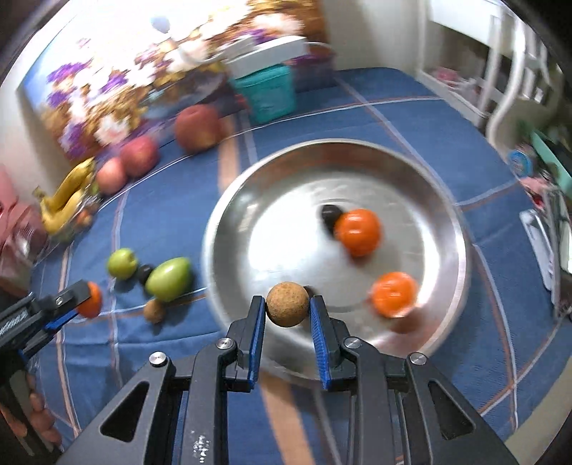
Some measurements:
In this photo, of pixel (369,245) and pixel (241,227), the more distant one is pixel (241,227).
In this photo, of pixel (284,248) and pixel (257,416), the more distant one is pixel (284,248).
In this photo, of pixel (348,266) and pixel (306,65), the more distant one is pixel (306,65).
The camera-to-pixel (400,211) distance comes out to 197 millimeters.
